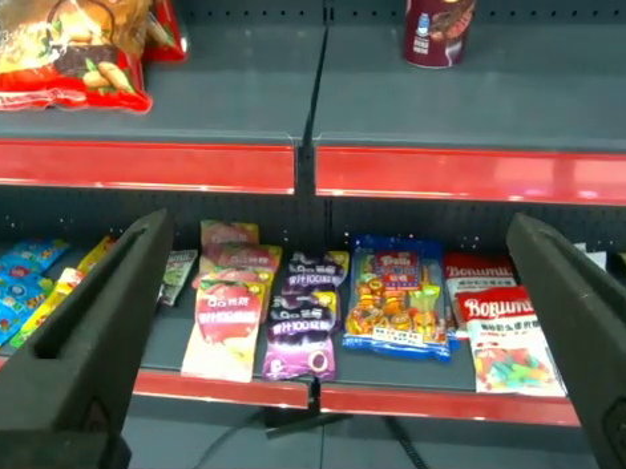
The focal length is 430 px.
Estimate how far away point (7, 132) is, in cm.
38.3
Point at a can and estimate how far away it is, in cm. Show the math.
Position in the image: (439, 21)
Endpoints: (404, 34), (467, 34)
Size in pixels = 467 - 404 = 63 px
Physical size ≈ 6.2 cm
Depth = focal length * physical size / size in pixels = 430 * 6.2 / 63 = 42.3 cm
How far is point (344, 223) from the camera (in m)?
0.775
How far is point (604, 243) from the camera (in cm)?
77.0
